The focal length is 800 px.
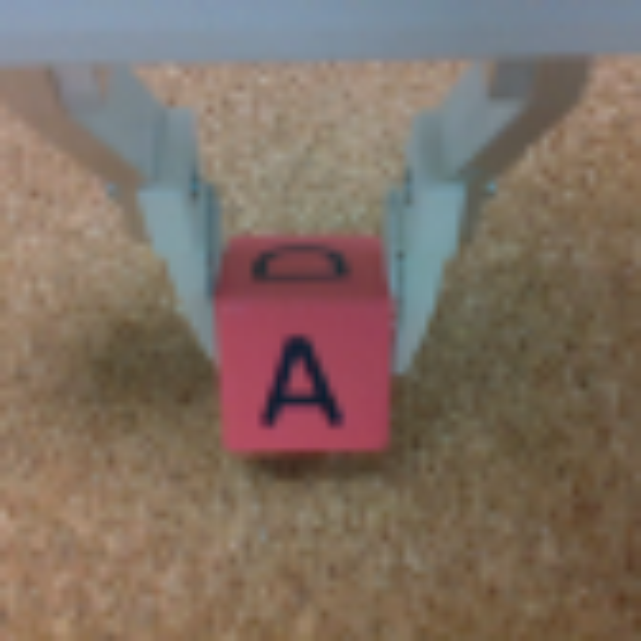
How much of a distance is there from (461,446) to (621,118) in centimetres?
12.4

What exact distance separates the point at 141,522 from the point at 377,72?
0.16 m

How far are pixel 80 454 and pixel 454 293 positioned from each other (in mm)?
102

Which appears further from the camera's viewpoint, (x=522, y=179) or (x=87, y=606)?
(x=522, y=179)

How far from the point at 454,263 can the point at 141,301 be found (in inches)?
3.32

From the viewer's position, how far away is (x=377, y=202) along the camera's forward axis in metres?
0.23

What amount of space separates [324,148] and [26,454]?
121 millimetres

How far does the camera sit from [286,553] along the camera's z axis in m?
0.17

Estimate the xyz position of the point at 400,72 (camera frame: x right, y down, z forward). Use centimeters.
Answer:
(2.3, -8.1, 26.1)

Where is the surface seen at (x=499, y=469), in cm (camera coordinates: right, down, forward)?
(3.9, 3.4, 18.3)

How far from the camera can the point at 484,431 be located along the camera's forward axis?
189mm

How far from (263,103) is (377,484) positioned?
0.13 metres

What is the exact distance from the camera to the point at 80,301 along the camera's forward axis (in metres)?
0.21

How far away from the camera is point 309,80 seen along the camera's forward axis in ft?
0.86

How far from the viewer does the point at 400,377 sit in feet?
0.65

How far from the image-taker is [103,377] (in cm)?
20.1

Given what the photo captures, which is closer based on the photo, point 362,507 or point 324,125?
point 362,507

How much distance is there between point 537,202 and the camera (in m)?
0.23

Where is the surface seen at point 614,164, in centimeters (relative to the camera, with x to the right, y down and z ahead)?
(8.3, -4.6, 23.6)

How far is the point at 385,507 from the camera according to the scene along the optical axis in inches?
7.06
